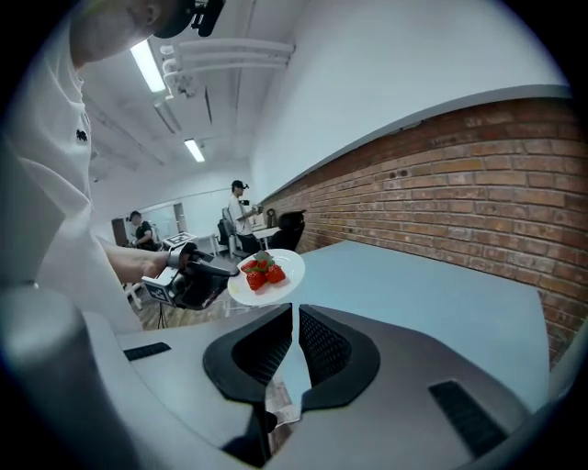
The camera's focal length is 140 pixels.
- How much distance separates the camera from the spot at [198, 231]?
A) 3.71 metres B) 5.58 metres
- A
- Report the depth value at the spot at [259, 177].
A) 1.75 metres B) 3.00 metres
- B
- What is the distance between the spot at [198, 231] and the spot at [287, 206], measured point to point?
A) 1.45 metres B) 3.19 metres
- B
